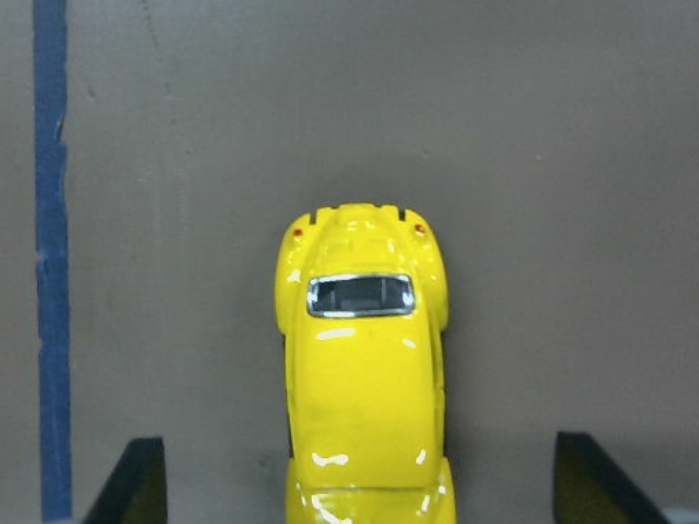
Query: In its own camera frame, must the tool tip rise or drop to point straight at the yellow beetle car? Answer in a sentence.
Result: Camera frame says up.
